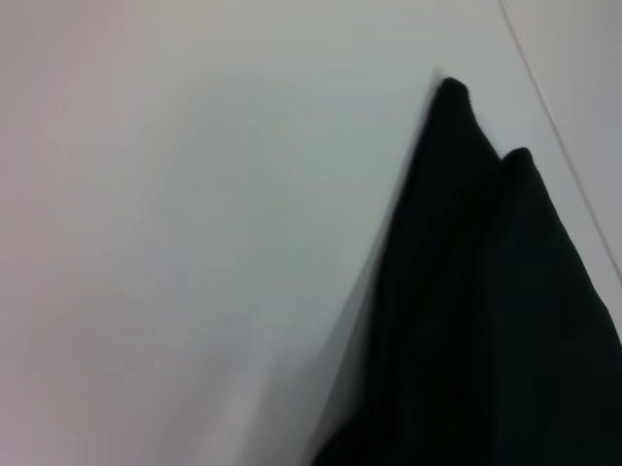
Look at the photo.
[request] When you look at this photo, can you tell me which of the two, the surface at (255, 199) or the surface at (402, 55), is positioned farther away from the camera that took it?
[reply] The surface at (402, 55)
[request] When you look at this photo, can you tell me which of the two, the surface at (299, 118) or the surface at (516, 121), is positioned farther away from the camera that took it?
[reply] The surface at (516, 121)
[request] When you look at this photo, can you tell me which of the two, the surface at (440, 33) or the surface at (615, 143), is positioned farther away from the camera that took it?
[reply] The surface at (615, 143)
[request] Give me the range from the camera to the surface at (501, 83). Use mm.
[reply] 336 millimeters
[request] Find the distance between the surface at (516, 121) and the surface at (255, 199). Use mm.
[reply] 215 millimeters
